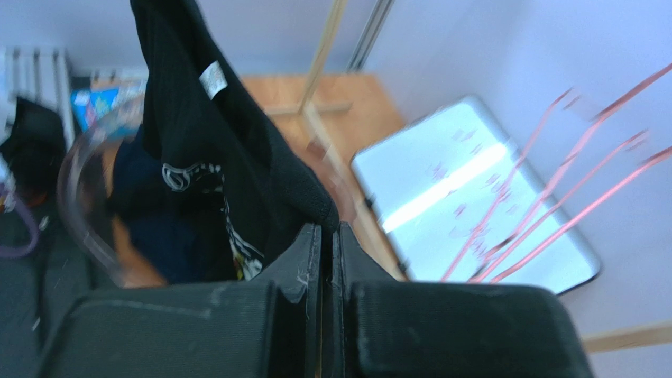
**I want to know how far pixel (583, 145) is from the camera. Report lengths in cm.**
57.5 cm

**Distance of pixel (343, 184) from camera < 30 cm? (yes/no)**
no

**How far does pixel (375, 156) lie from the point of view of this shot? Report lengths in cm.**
73.9 cm

